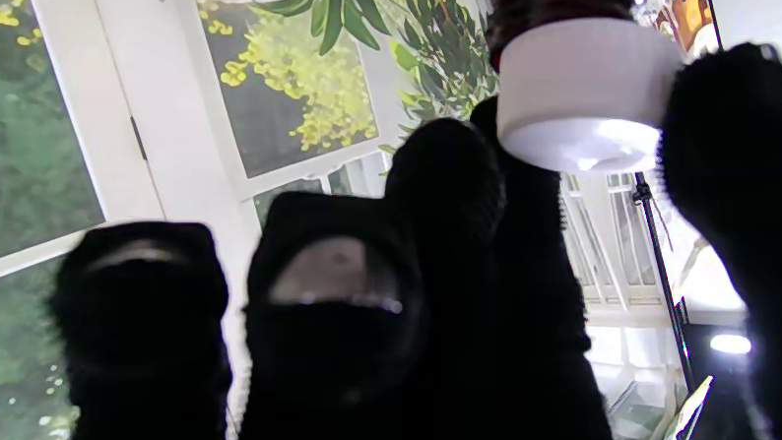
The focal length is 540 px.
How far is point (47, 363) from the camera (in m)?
0.40
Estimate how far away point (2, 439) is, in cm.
37.9
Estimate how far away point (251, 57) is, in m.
0.55
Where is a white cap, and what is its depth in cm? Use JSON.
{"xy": [586, 93], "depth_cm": 8.1}
